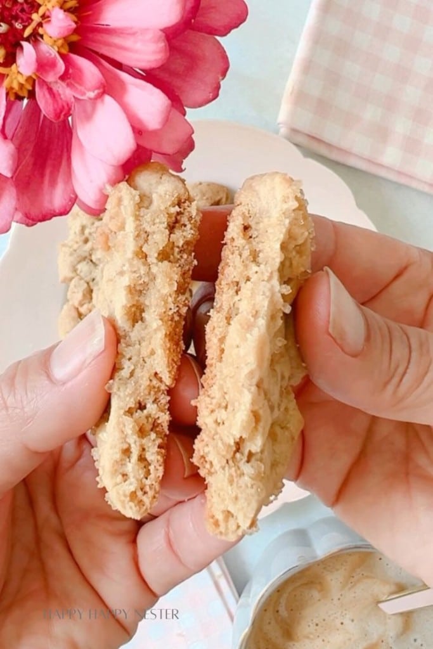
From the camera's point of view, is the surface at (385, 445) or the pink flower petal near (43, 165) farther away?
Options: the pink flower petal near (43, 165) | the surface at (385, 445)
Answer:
the surface at (385, 445)
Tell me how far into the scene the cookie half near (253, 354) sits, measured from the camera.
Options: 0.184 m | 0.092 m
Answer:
0.184 m
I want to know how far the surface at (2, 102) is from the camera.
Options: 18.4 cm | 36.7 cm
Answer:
18.4 cm
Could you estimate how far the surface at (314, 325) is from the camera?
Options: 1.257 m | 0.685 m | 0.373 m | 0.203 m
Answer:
0.203 m
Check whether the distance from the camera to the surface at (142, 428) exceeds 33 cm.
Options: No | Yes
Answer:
No
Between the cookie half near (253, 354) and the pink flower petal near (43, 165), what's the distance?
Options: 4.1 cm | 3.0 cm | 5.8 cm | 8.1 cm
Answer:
5.8 cm
